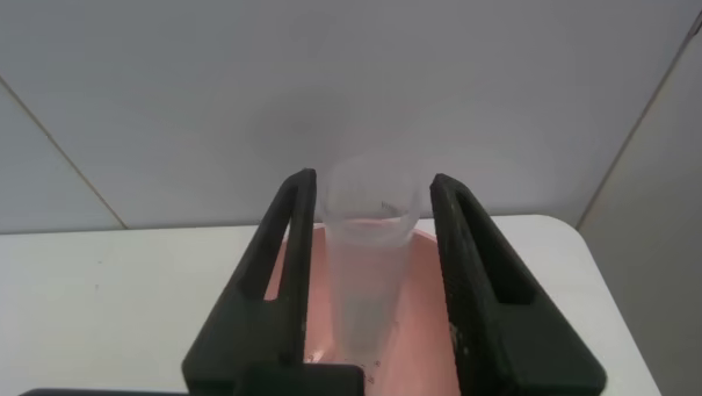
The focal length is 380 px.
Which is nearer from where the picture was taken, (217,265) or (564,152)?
(564,152)

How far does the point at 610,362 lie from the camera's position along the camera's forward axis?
0.752 feet

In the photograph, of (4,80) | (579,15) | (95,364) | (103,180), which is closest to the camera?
(579,15)

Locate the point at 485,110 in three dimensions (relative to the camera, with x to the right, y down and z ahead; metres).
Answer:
(0.086, -0.055, 0.242)

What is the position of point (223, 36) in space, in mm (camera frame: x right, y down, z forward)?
(-70, -89, 205)

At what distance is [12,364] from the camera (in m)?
0.253

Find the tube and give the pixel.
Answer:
(371, 266)

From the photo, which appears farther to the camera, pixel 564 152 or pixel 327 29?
pixel 564 152

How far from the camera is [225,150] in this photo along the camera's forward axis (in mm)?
266

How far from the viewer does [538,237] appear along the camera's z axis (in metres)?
0.295

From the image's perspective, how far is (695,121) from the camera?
234mm

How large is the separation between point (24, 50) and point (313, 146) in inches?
6.99

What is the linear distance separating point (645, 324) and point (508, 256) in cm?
24.6

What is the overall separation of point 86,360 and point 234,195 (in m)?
0.152

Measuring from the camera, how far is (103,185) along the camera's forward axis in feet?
0.962

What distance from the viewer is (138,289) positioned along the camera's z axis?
0.939 ft

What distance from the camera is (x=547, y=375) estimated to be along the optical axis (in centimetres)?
6.4

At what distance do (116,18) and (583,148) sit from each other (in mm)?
302
